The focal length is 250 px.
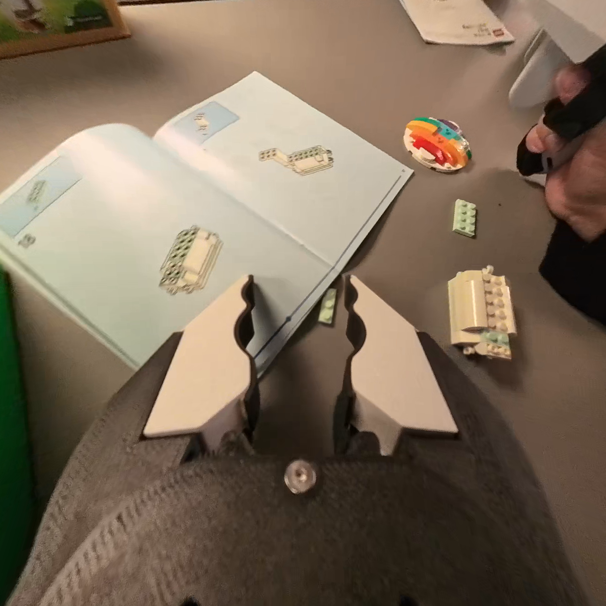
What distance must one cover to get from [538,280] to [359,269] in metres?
0.150

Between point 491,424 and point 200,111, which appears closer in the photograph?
point 491,424

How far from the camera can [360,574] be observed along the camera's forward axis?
0.039m

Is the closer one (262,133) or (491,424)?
(491,424)

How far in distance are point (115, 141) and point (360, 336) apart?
220 millimetres

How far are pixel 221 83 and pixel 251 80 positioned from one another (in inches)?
1.09

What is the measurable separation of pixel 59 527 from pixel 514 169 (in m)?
0.359

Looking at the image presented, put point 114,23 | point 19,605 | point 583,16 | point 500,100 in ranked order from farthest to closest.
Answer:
point 500,100, point 114,23, point 583,16, point 19,605

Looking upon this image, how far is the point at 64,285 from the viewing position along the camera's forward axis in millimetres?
147

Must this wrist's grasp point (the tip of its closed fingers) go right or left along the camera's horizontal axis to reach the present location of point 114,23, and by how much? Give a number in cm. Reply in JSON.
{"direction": "left", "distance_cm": 15.8}

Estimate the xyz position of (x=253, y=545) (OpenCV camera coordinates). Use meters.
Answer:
(-0.008, 0.040, 0.042)

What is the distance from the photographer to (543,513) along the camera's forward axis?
50 mm

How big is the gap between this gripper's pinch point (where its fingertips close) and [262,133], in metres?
0.139

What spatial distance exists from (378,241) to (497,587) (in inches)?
7.11

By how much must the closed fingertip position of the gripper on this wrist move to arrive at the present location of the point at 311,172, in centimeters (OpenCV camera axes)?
(0.7, -8.8, 5.0)

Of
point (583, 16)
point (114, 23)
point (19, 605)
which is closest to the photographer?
point (19, 605)

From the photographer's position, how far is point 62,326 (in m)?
0.140

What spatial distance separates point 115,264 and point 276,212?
0.353 feet

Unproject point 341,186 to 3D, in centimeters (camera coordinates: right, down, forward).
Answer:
(3.0, -9.2, 20.2)

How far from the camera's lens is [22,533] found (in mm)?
106

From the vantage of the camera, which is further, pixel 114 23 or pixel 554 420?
pixel 114 23

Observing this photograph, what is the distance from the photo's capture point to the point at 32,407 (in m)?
0.126

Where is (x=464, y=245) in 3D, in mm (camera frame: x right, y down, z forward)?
(130, -46, 204)

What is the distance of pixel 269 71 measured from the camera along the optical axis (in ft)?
0.777

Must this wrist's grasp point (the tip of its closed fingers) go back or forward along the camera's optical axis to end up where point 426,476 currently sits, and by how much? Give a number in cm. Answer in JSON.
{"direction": "back", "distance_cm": 10.2}

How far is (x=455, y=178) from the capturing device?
8.95 inches

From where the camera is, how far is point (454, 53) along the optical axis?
0.297 metres
